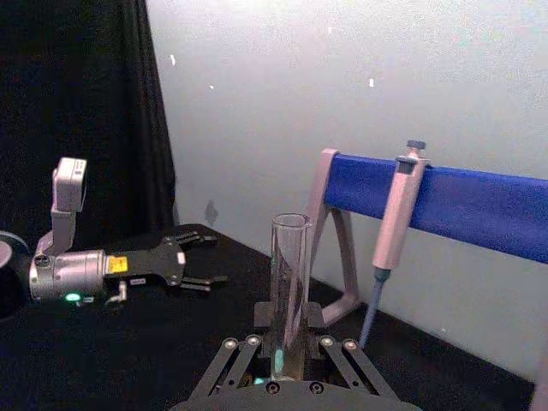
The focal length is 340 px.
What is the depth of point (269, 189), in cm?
73.0
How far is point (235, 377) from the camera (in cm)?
11.4
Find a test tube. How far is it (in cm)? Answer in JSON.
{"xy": [289, 274], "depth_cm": 13.3}
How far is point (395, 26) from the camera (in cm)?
45.3
